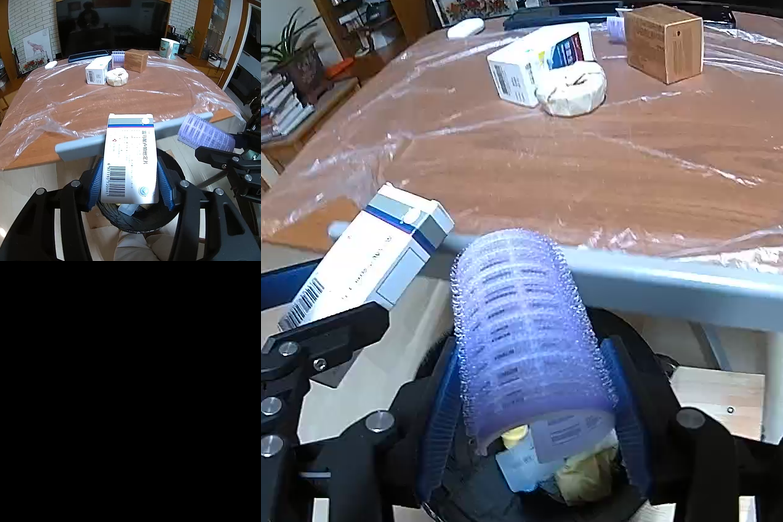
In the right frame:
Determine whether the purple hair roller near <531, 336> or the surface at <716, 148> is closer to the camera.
The purple hair roller near <531, 336>.
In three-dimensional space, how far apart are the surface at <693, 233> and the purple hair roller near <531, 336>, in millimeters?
~136 millimeters.
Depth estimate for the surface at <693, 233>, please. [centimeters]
~19 centimeters.
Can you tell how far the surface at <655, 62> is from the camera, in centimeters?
~28 centimeters.
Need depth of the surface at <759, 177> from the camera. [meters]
~0.20 meters.
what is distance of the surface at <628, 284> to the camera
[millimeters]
~174 millimeters.
